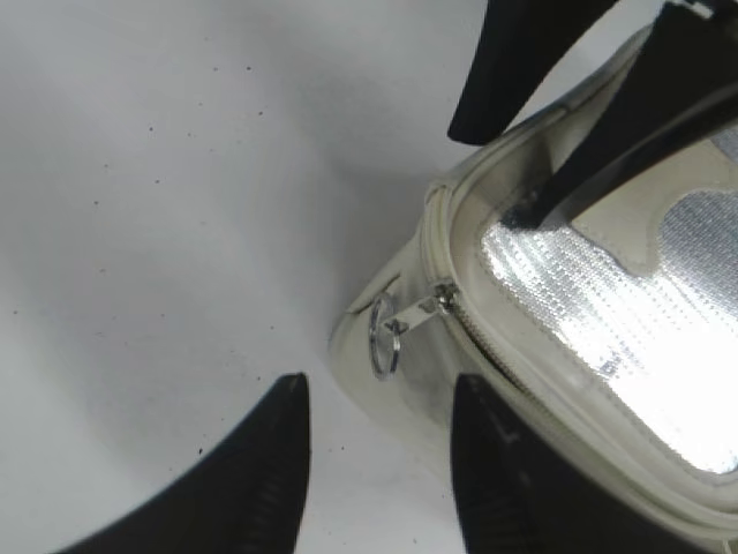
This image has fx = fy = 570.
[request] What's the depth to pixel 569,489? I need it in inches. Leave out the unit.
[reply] 3.0
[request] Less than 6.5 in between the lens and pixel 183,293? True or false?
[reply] false
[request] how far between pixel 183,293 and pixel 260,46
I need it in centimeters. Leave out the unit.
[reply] 16.5
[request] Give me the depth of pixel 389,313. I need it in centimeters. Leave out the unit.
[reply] 20.4
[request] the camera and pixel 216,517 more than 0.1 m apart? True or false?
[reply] false
